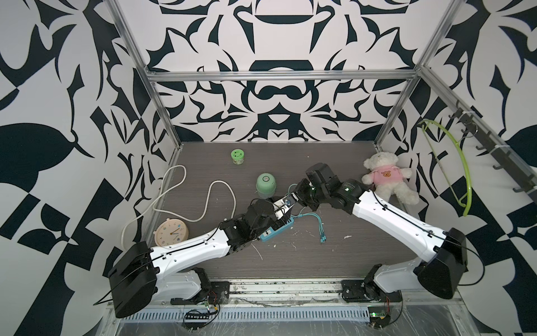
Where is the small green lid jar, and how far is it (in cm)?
(237, 154), 109.8 cm
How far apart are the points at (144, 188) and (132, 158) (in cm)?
16.1
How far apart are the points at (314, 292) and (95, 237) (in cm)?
76.1
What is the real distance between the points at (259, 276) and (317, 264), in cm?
22.7
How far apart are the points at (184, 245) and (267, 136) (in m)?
0.847
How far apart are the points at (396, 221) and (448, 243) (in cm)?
10.9
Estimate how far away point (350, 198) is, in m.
0.525
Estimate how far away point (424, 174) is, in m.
0.912
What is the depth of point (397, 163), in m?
1.048
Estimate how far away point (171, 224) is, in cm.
88.6
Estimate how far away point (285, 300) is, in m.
0.744
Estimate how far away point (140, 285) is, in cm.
40.0
